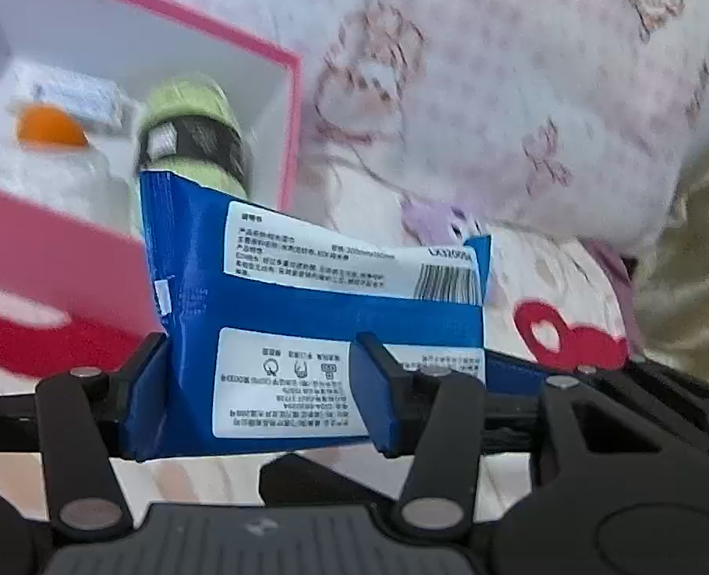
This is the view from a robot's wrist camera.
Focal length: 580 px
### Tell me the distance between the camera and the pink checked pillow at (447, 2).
479 millimeters

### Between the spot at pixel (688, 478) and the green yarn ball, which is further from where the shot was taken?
The green yarn ball

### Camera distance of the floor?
I can't tell, because I don't see any floor.

